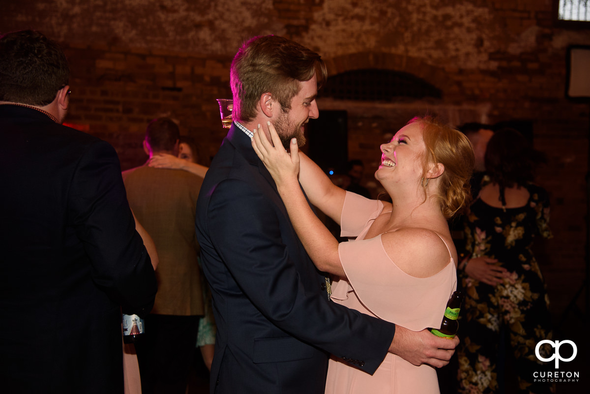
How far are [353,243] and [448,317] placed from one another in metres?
0.41

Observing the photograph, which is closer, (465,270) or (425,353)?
(425,353)

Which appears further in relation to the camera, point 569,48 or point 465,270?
point 569,48

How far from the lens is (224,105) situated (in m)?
1.89

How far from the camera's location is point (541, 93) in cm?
607

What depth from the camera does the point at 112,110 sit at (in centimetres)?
502

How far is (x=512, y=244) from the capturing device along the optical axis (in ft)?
10.4

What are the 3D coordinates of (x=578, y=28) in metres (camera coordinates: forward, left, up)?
(6.10, -3.79, 2.25)

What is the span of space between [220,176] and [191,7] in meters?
4.42

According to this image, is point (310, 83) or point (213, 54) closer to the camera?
point (310, 83)

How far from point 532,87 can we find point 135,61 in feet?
16.4

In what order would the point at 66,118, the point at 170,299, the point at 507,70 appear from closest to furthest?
the point at 170,299, the point at 66,118, the point at 507,70

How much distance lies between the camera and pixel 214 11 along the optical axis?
5242 millimetres

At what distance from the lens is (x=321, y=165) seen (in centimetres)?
552

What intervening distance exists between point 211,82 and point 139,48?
2.78 ft

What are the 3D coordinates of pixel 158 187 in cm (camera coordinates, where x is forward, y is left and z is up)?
(320, 96, 7)

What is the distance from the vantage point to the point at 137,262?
5.14 feet

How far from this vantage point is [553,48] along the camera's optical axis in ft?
19.9

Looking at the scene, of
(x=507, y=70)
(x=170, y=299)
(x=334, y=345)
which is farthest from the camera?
(x=507, y=70)

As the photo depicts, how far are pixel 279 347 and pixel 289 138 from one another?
2.29 ft

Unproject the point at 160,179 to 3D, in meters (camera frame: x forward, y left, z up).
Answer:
(3.22, 0.95, 0.12)

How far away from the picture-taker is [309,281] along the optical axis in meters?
1.57

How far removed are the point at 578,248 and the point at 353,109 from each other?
3.57m
